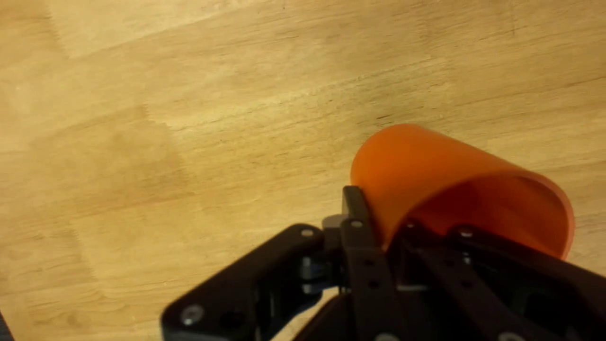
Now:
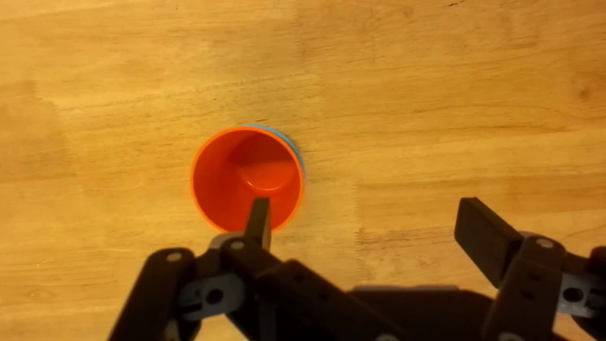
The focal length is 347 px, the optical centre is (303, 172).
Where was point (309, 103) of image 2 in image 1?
[437, 91]
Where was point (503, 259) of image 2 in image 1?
on the gripper
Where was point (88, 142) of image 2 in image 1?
[203, 160]
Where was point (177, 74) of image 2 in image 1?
[289, 79]
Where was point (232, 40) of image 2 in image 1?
[346, 34]
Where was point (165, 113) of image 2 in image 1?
[279, 121]
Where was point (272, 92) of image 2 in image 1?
[394, 85]
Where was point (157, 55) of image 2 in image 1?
[267, 61]
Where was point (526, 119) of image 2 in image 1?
out of view
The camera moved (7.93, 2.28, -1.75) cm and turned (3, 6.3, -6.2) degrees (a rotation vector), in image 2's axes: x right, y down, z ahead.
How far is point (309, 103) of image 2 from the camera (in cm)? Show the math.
Same point in image 1: (437, 91)
Lens distortion: small
Corrected for the turn = (437, 91) rotated by (-3, -6.3, 6.2) degrees = (400, 125)
Parallax in x = 400 - 309 = 91 px
Pixels from centre = 400 - 303 = 97 px
Depth = (focal length · move right - pixels from centre · move ahead) / parallax = (347 · 7.93 - 97 · (-1.75)) / 91 = (2751.71 - (-169.75)) / 91 = 2921.46 / 91 = 32.1 cm
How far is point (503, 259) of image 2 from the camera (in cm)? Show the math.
Same point in image 1: it moves with the camera, so can't triangulate
Depth ≈ 12.7 cm
